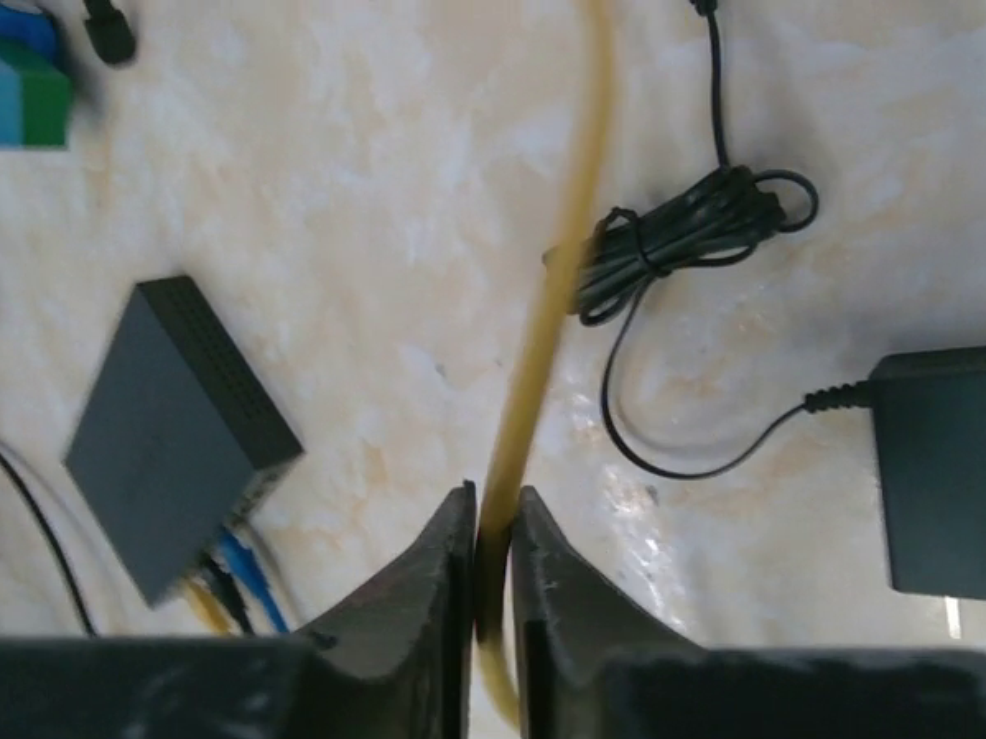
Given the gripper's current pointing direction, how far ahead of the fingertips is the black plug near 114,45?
Roughly 21.7 centimeters
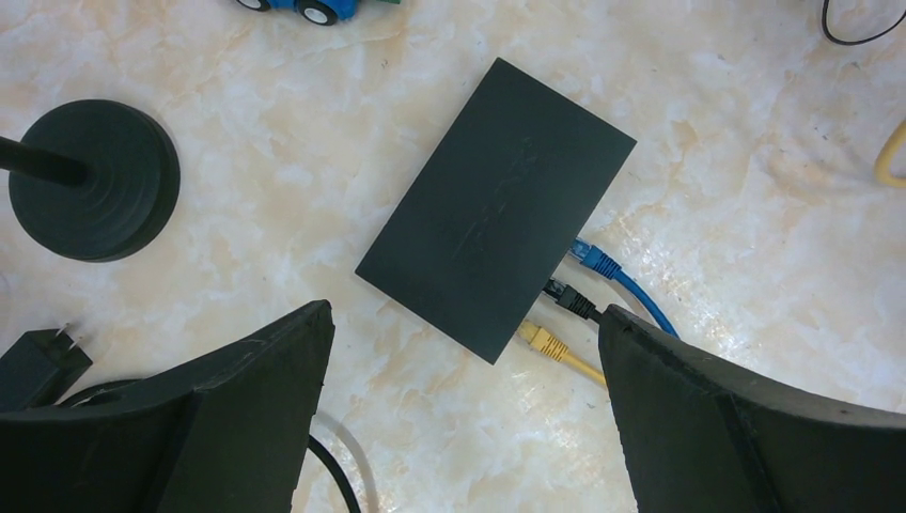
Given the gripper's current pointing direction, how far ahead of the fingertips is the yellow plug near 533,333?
Roughly 6.2 centimeters
